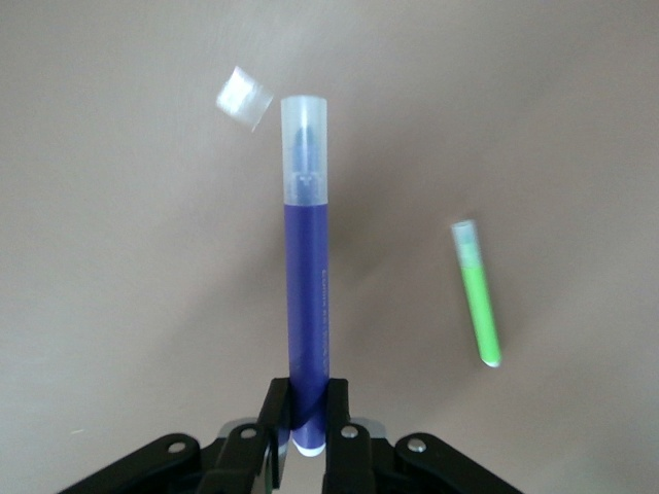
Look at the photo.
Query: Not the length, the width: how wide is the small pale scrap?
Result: 3.0 cm
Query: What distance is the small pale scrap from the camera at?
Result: 25.4 cm
